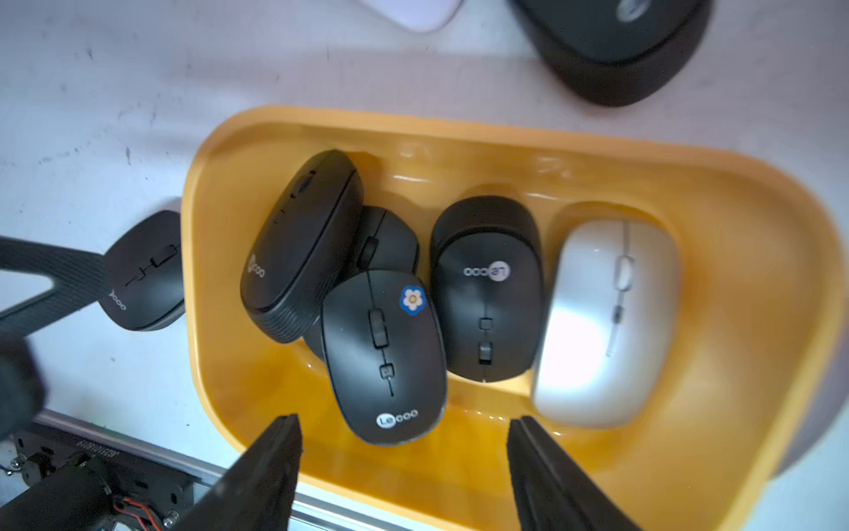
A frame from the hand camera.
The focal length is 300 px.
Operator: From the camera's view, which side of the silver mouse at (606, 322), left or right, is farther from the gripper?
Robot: right
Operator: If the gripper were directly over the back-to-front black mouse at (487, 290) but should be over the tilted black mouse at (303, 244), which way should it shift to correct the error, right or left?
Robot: left
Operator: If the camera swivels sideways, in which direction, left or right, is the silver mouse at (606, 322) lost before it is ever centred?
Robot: left
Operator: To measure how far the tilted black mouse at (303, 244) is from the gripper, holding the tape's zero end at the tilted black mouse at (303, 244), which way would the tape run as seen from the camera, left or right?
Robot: right
